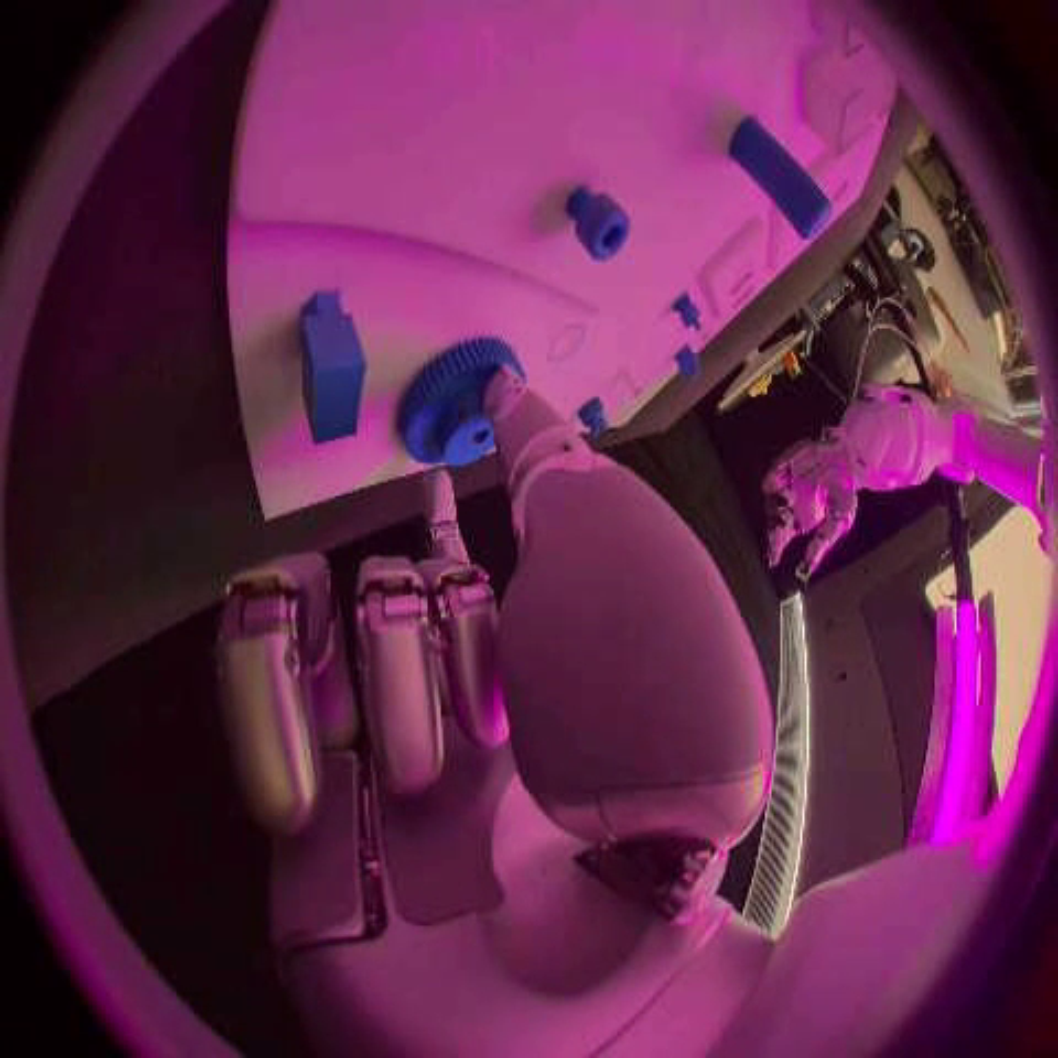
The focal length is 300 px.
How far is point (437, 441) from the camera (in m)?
0.128
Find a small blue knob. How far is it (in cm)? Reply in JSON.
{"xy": [605, 225], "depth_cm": 6.0}
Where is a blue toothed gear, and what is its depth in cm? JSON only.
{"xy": [441, 417], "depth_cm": 12.1}
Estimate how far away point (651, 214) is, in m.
0.091
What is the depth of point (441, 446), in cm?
12.7
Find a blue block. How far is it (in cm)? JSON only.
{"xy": [331, 353], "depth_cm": 5.7}
